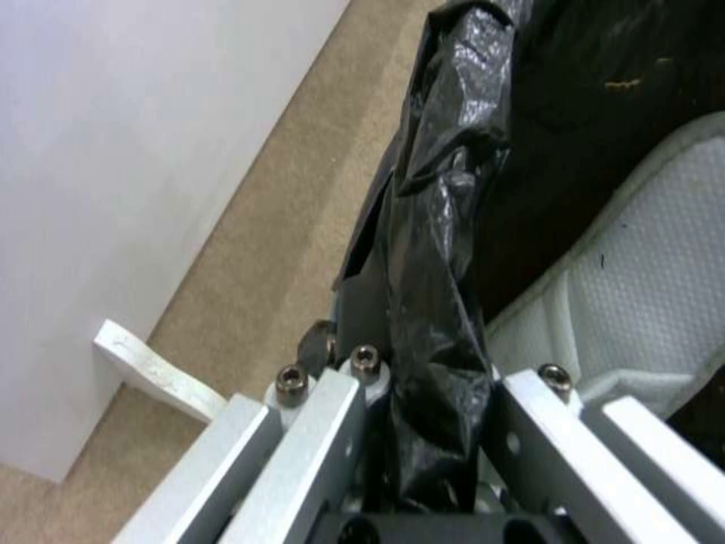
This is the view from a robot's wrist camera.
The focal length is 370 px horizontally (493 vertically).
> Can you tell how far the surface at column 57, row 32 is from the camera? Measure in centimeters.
Roughly 28.2 centimeters from the viewpoint.
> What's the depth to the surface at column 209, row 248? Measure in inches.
Its depth is about 22.8 inches.
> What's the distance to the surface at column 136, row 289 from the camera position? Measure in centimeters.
44.1 centimeters.
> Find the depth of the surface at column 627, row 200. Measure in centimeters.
Estimated at 19.8 centimeters.
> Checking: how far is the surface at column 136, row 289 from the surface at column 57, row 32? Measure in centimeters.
approx 22.3 centimeters
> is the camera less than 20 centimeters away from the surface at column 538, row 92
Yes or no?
Yes
